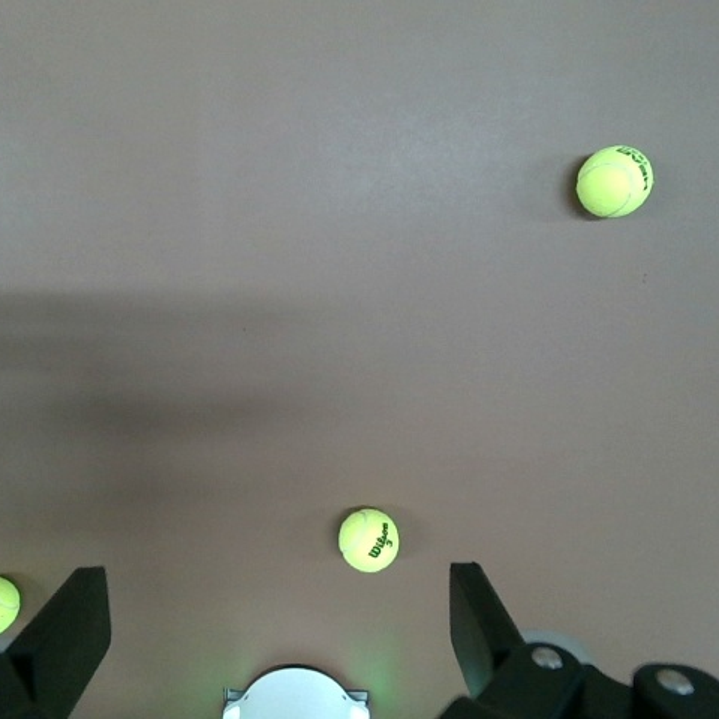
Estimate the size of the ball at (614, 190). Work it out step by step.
Real size ≈ 6.5 cm
Edge pixels: (614, 146), (614, 216)
Apparent size = 216 - 146 = 70 px
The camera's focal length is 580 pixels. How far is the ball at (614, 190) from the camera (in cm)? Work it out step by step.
Distance from the camera = focal length × real size / apparent size = 580 × 6.5 / 70 = 53.9 cm
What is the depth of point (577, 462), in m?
0.667
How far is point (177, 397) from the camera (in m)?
0.659
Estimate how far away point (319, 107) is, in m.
0.581
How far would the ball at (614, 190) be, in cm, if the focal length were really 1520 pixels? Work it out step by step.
Distance from the camera = focal length × real size / apparent size = 1520 × 6.5 / 70 = 141.1 cm
